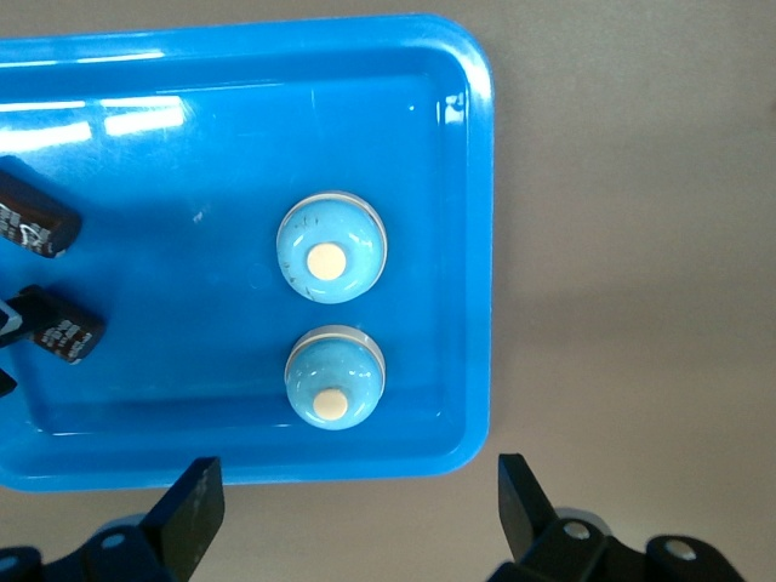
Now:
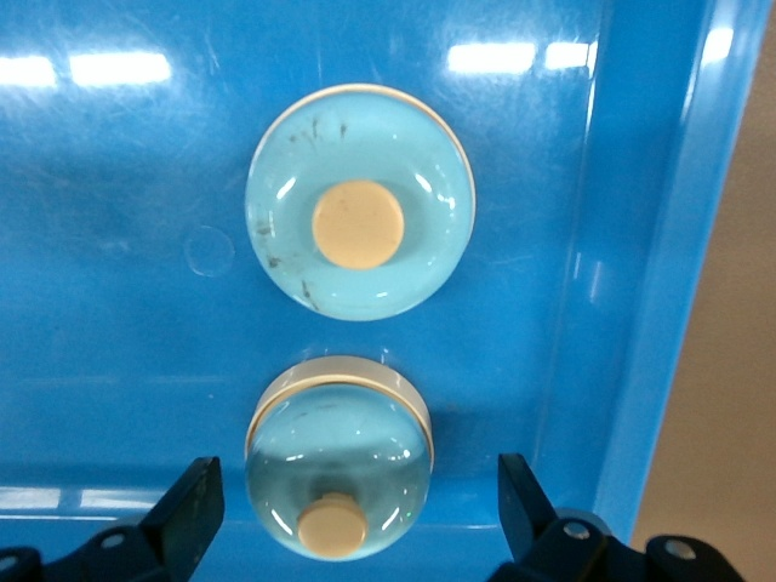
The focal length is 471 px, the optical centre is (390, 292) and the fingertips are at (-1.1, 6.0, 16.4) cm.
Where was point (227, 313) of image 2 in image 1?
[270, 307]
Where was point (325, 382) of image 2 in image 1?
[323, 337]
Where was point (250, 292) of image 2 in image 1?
[281, 295]
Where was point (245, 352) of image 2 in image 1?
[281, 326]
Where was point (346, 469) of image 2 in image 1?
[335, 376]
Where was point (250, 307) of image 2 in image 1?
[282, 302]
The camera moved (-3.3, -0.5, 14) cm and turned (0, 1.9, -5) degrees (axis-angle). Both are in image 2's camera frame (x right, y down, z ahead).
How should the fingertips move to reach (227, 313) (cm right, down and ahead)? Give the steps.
Match in image 1: (270, 307)
Lens distortion: small
Corrected for the turn = (270, 307) rotated by (0, -1.9, 5) degrees = (252, 296)
Disparity in x = 252 − 227 = 25 px
Pixels from centre = 252 − 390 = -138 px
Depth = (focal length × move right − pixels from centre × move ahead) / disparity = (471 × (-3.3) − (-138) × 14) / 25 = (-1554.3 − (-1932)) / 25 = 377.7 / 25 = 15.1 cm
Right of the camera = (x − centre x) × depth / focal length = (227 − 390) × 15.1 / 471 = -5.2 cm
Down from the camera = (y − centre y) × depth / focal length = (313 − 292) × 15.1 / 471 = 0.7 cm
From the fingertips = (right, down, depth) − fingertips = (-5.2, 0.7, 15.1) − (-1.1, 6.0, 16.4) = (-4.1, -5.3, -1.3) cm
Between the fingers? no
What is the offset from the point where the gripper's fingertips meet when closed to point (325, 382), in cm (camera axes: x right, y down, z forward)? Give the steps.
Match in image 1: (323, 337)
Lens distortion: small
Corrected for the turn = (323, 337) rotated by (0, -1.9, 5) degrees = (303, 331)
Disparity in y = 331 − 382 = -51 px
Pixels from centre = 331 − 292 = 39 px
Depth = (focal length × move down − pixels from centre × move ahead) / disparity = (471 × (-0.5) − 39 × 14) / (-51) = (-235.5 − 546) / (-51) = -781.5 / (-51) = 15.3 cm
Right of the camera = (x − centre x) × depth / focal length = (325 − 390) × 15.3 / 471 = -2.1 cm
Down from the camera = (y − centre y) × depth / focal length = (382 − 292) × 15.3 / 471 = 2.9 cm
From the fingertips = (right, down, depth) − fingertips = (-2.1, 2.9, 15.3) − (-1.1, 6.0, 16.4) = (-1.0, -3.1, -1.1) cm
Between the fingers? no
